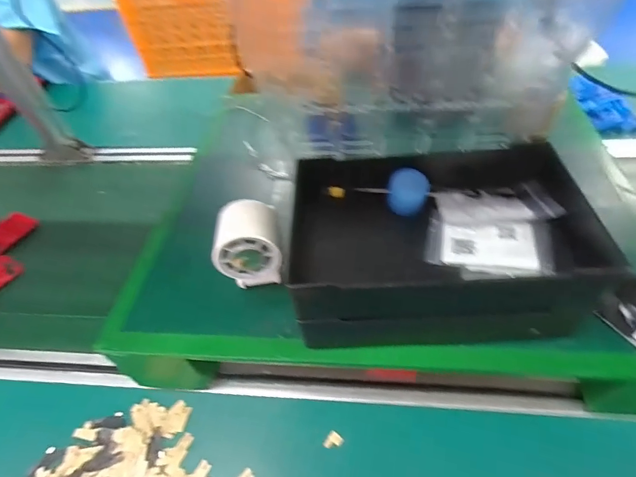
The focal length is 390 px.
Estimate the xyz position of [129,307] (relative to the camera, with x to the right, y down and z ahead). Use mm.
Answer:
(-209, 76, 441)

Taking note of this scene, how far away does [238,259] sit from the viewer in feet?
1.254

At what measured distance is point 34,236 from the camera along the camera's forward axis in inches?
25.22

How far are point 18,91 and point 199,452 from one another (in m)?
0.664

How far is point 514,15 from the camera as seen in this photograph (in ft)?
3.154

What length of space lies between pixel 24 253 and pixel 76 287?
0.094 meters

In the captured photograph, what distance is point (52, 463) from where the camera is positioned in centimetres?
43.9

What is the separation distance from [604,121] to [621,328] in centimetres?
51.9

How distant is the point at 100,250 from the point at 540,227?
0.683 metres

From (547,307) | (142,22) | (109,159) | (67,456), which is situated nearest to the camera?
(547,307)

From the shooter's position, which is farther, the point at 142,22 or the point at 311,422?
the point at 142,22

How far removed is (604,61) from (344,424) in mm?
1791

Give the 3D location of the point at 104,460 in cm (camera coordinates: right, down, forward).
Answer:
(-22.9, 23.9, 42.8)

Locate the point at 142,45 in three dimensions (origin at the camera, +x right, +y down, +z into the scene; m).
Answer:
(-0.708, -0.781, 1.605)

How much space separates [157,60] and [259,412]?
157.7 cm

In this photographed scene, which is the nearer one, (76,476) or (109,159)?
(76,476)

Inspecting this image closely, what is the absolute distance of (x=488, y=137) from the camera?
1.295 ft

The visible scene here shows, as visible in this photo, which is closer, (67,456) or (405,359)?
(405,359)

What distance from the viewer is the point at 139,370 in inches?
18.35

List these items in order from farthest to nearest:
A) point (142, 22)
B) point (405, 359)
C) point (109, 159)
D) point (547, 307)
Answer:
point (142, 22)
point (109, 159)
point (405, 359)
point (547, 307)

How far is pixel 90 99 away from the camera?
1.167m

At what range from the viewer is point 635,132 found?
70.4cm

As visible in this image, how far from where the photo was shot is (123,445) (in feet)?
1.426
